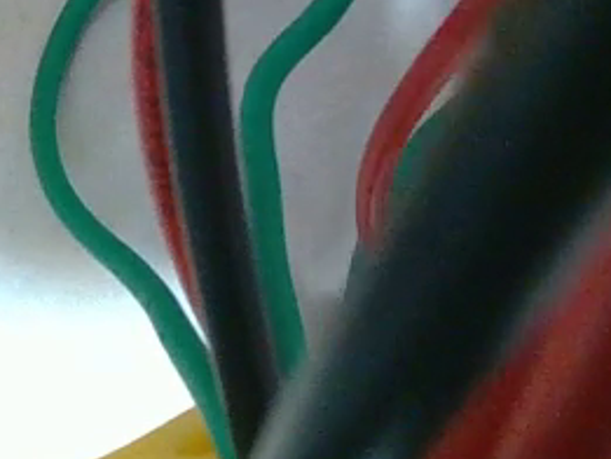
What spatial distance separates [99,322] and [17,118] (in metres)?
0.03

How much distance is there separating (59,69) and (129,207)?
0.73 inches

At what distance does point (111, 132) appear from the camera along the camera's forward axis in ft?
0.36

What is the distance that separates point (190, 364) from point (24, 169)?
0.03 metres

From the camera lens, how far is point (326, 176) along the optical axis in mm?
113

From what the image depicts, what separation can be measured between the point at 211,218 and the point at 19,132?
0.204ft

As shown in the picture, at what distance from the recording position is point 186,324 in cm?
10.7

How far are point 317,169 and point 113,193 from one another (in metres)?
0.03

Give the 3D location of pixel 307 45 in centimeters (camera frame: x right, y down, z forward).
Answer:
(0.0, -2.3, 11.3)

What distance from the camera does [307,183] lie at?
113mm

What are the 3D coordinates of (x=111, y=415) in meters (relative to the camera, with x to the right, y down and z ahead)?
(-0.022, 0.021, 0.107)

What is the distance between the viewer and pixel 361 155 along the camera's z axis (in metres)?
0.11

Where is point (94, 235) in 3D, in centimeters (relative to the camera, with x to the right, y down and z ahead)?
(-2.4, 0.1, 10.7)

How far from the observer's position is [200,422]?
0.291 ft

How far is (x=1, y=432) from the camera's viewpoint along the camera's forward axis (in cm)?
10.5

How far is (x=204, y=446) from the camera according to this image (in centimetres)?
8.4

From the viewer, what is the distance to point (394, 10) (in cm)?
11.6
